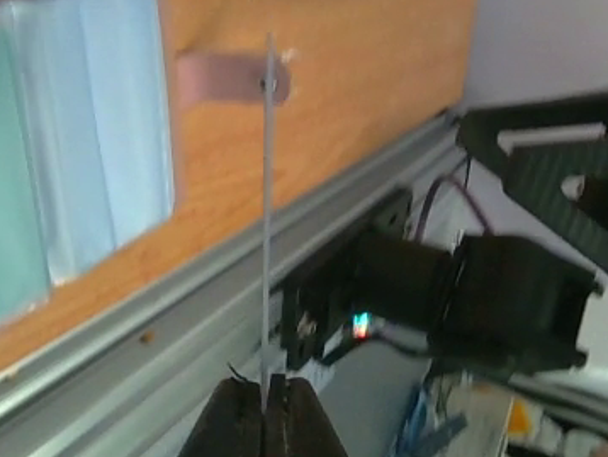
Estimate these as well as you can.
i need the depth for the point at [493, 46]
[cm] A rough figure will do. 68 cm.
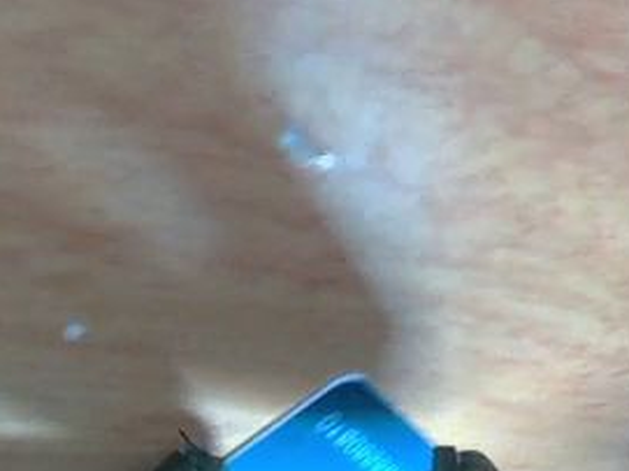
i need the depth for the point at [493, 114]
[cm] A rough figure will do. 8 cm.
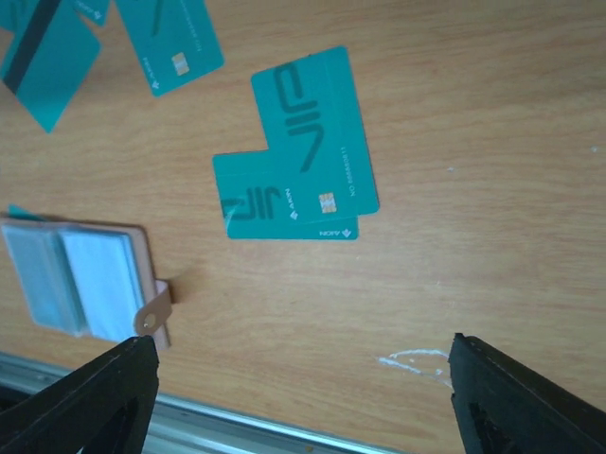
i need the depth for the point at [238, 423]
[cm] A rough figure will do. 31 cm.
